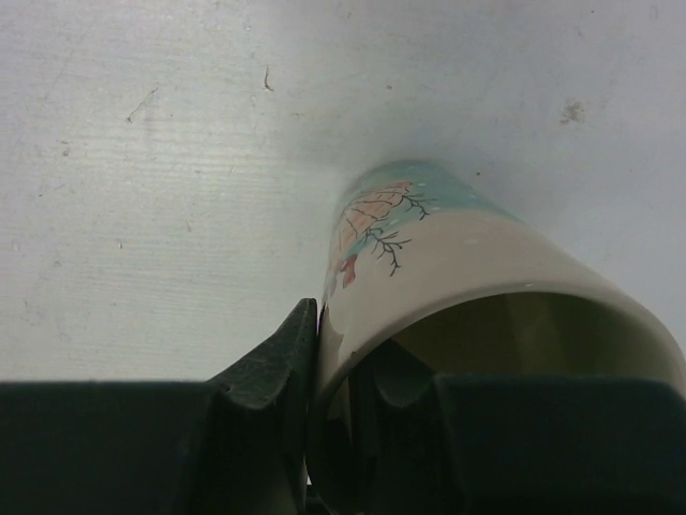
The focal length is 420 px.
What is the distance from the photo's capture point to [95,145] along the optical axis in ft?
0.638

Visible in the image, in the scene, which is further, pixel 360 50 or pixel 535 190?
pixel 535 190

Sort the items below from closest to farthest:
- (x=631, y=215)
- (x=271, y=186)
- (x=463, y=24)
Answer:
(x=463, y=24) < (x=271, y=186) < (x=631, y=215)

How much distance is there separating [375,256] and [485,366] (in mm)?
83

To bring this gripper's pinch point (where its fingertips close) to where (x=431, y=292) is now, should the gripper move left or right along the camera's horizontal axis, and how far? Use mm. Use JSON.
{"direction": "right", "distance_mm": 23}

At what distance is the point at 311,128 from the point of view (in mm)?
197

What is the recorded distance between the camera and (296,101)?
190 millimetres

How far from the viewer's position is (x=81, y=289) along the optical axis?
236mm

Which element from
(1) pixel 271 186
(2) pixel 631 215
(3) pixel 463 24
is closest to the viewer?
(3) pixel 463 24

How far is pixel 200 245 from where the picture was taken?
226 millimetres

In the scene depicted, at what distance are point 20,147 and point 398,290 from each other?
194 mm

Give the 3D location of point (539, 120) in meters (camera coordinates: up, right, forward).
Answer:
(0.065, 0.096, 0.202)

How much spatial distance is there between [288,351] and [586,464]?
71 mm

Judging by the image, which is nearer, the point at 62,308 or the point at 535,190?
the point at 535,190

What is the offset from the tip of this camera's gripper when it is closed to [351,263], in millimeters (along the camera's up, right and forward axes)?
(16, 6, -16)

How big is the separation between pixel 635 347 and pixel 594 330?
16 mm

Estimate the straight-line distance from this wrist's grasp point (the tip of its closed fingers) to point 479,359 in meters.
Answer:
0.072

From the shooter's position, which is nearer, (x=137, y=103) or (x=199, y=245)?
(x=137, y=103)

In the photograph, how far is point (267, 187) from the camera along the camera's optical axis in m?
0.211

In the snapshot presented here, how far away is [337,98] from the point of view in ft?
0.625

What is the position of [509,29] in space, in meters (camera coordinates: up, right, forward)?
(0.098, 0.073, 0.180)

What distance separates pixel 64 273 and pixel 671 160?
0.330m

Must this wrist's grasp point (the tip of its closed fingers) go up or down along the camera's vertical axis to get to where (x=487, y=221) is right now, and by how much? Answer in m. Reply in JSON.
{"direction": "up", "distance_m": 0.029}

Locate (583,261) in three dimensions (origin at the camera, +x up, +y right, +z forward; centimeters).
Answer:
(-0.3, 14.4, 24.8)

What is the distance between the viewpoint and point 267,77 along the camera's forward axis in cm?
18.4

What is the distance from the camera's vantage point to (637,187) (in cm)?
22.5

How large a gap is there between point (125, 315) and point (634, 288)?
311mm
